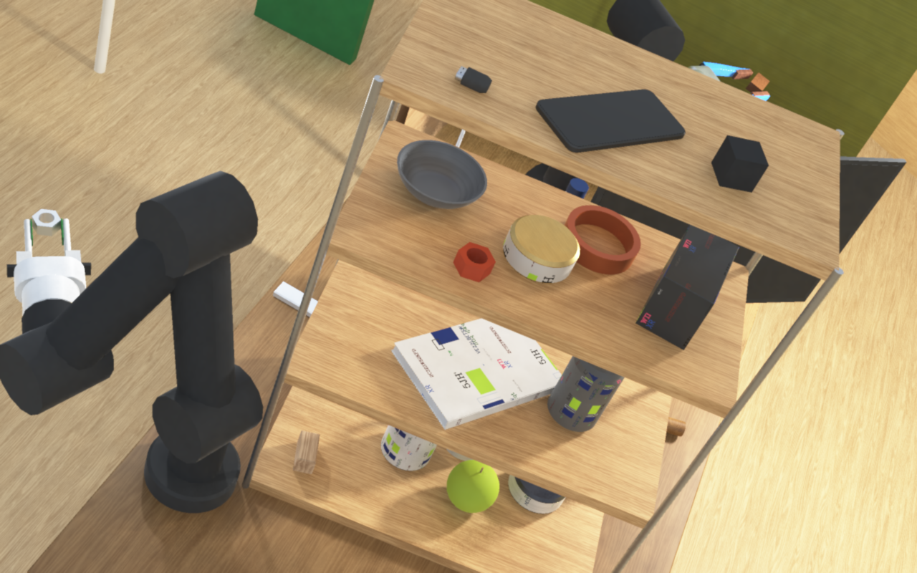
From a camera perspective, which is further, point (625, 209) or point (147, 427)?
point (147, 427)

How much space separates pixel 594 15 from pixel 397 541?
1.040m

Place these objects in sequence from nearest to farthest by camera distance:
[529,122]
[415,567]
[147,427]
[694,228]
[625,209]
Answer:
1. [529,122]
2. [694,228]
3. [415,567]
4. [625,209]
5. [147,427]

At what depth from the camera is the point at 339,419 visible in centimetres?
177.2

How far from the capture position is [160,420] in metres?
1.540

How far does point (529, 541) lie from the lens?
172.6 cm

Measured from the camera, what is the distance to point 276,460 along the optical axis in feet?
5.539

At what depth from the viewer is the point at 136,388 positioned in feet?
8.146

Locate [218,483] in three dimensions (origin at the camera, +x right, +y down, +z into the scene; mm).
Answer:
(-314, 258, 1613)

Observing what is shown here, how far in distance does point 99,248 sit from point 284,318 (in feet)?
3.203

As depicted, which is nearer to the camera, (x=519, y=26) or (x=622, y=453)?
(x=519, y=26)

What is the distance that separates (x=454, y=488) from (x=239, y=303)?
1.165 meters

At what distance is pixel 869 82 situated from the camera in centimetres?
208.4

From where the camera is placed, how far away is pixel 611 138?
4.068ft

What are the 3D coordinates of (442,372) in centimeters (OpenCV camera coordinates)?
(-2.0, 10.9, 156.2)

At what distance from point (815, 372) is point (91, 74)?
1994 millimetres

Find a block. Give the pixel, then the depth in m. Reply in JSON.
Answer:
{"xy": [739, 163], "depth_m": 1.236}

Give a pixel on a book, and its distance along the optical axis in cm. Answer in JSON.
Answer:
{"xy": [476, 370], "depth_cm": 158.3}

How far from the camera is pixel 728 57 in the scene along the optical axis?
2153mm
